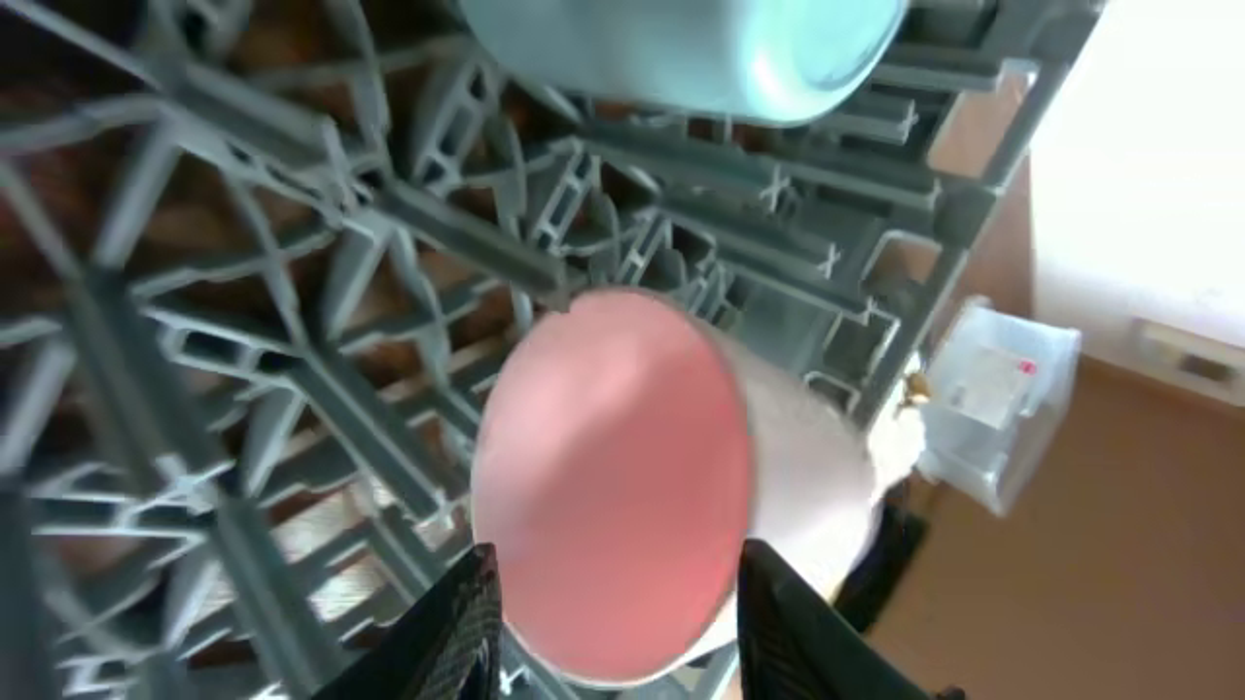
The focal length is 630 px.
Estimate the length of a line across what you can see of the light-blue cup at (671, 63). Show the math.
Actual size ~ 9.4 cm
Edges: (498, 63), (876, 63)
Apparent size = 876 - 498 = 378 px
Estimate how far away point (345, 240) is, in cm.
18.0
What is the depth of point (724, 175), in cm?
18.0
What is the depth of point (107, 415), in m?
0.106
